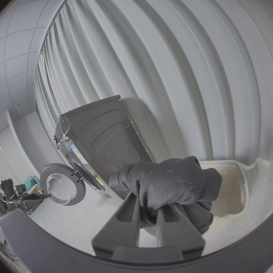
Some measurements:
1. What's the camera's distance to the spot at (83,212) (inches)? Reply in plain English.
Maybe 35.2 inches.
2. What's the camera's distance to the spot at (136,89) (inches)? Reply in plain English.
Maybe 25.9 inches.
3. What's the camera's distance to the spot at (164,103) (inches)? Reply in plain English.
Maybe 24.1 inches.
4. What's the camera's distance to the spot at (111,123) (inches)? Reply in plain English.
Maybe 20.9 inches.
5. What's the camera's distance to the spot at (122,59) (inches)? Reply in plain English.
Maybe 22.7 inches.
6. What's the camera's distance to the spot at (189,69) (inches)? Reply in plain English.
Maybe 16.7 inches.
